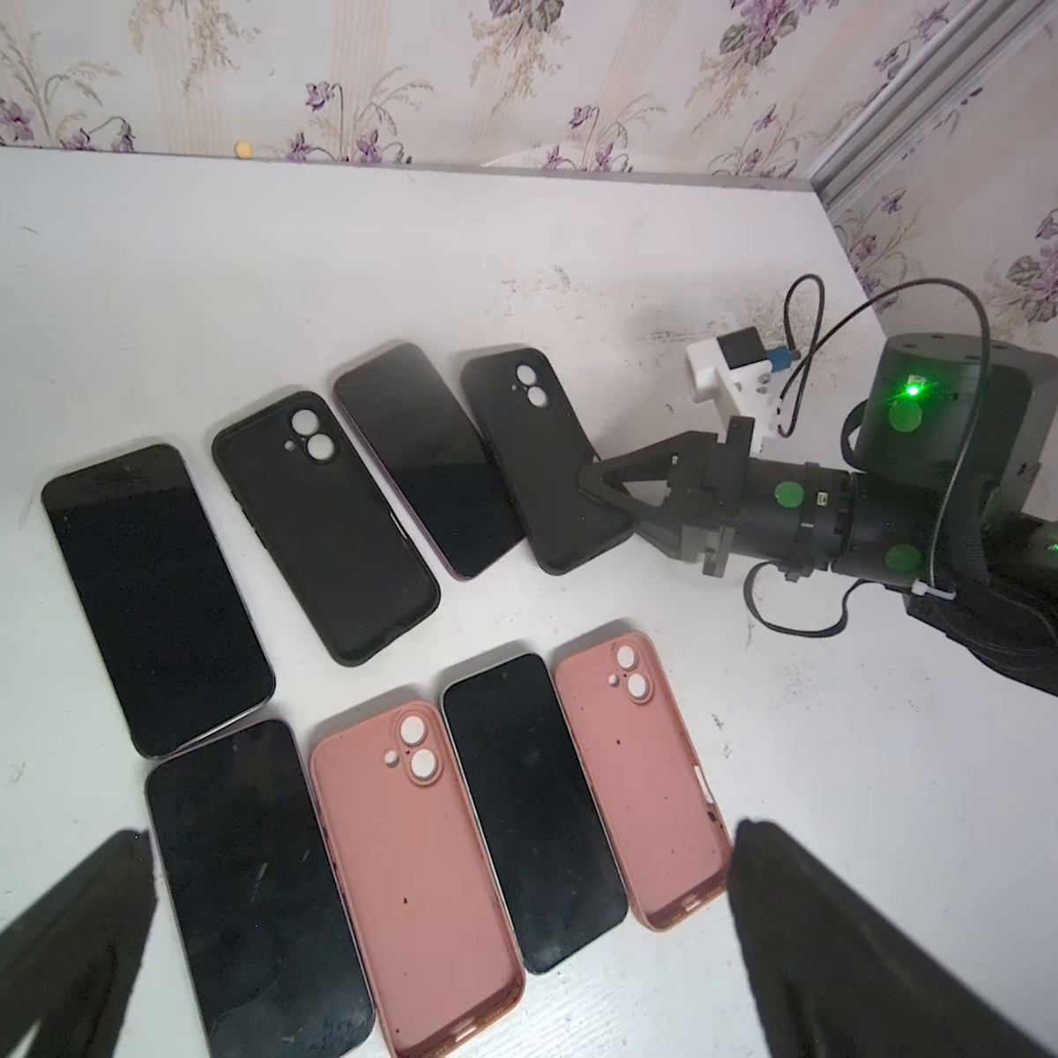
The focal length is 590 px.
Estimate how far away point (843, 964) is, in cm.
7.1
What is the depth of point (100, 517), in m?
0.316
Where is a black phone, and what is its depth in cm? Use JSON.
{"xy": [249, 875], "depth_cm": 28.6}
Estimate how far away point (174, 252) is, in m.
0.385
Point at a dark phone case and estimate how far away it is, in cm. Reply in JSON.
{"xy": [320, 516], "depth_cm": 35.4}
